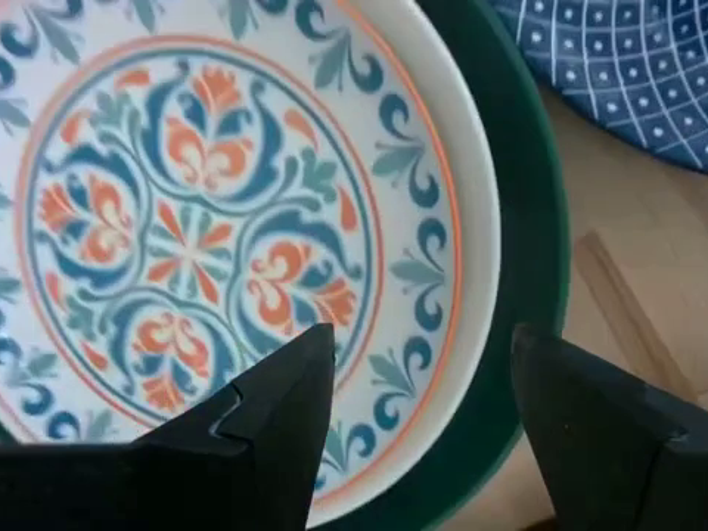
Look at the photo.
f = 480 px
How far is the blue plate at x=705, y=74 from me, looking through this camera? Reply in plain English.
136mm or so.
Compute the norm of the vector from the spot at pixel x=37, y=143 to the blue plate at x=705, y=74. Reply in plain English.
approx 238mm
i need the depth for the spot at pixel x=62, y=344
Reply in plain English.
That's 213mm.
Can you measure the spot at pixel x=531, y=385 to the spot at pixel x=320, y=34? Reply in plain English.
They're about 122mm apart.
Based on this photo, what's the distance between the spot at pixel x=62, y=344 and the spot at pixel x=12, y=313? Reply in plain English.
Somewhere around 24mm.
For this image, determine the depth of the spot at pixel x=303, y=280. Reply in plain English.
That's 180mm.
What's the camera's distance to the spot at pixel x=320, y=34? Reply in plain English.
Roughly 151mm.
